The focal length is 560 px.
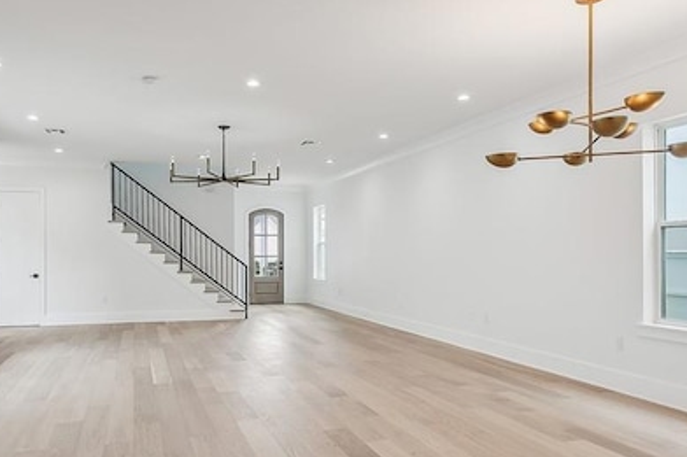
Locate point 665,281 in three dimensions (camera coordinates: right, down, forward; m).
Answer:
(2.75, 0.46, 5.21)

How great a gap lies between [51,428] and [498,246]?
517 cm

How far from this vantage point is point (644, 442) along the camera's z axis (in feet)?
13.0

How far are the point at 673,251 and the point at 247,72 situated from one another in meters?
4.01

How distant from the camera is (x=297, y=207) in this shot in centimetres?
1398

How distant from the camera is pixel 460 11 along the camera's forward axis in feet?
13.1

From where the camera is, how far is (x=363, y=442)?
377 cm

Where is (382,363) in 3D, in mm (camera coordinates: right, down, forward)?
(429, 1538, 6447)

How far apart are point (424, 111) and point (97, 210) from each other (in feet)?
20.8

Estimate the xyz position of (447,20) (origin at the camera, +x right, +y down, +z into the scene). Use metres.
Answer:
(0.72, -1.47, 4.14)

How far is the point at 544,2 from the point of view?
12.9 ft

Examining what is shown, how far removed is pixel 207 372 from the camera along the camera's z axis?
229 inches

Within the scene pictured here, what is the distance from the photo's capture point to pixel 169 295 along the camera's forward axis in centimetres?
1016

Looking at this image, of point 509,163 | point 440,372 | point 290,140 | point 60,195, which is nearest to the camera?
point 509,163

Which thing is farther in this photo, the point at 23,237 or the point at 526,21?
the point at 23,237

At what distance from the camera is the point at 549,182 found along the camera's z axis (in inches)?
246

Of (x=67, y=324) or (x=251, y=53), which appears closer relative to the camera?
(x=251, y=53)

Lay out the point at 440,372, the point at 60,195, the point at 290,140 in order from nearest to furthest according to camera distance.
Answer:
the point at 440,372
the point at 290,140
the point at 60,195

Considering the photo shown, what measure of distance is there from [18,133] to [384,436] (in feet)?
21.0

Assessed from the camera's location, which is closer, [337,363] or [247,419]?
[247,419]

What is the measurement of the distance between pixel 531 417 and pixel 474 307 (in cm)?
296

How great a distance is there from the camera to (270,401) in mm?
4702

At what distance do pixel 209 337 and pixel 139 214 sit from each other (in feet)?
12.7
